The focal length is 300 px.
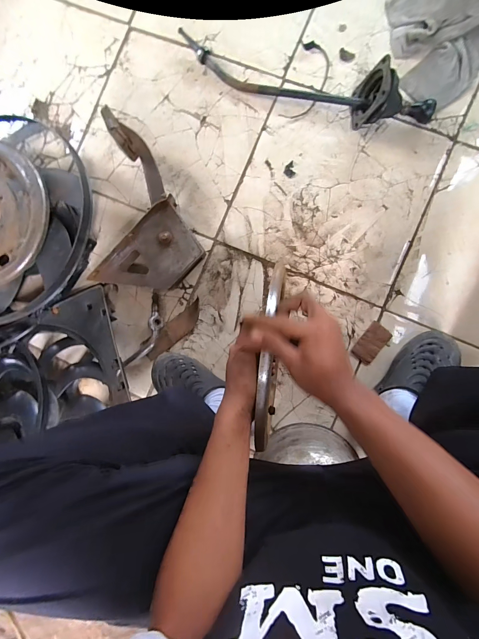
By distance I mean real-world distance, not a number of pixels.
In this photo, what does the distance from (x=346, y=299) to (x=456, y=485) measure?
42.1 cm

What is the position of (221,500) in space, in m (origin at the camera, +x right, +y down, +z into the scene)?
(-0.020, 0.204, 0.337)

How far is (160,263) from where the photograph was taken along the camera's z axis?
2.060 feet

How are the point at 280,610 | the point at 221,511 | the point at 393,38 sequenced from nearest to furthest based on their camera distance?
the point at 280,610 < the point at 221,511 < the point at 393,38

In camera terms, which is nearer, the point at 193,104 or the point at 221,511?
the point at 221,511

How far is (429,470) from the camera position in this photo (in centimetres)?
29.3

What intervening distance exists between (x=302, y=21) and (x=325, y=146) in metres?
0.27

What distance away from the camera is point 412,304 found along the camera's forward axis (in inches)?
25.16

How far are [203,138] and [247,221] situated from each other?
0.22 m

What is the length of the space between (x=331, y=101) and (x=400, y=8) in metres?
0.22

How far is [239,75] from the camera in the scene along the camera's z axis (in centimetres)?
66.2

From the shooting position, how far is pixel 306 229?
2.171 ft

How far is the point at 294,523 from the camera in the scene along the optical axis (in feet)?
1.14

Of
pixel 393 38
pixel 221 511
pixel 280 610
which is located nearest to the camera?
pixel 280 610

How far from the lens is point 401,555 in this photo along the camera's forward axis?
0.932ft

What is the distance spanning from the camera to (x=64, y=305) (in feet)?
2.21

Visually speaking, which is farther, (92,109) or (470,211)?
(92,109)

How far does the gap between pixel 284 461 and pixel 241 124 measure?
2.332 ft

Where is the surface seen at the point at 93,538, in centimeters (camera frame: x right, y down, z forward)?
(-15.3, 23.0, 31.4)

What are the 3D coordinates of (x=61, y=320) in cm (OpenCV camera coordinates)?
(-39.4, 0.2, 66.1)

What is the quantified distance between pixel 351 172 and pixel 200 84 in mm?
392

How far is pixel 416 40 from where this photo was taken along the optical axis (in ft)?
2.00
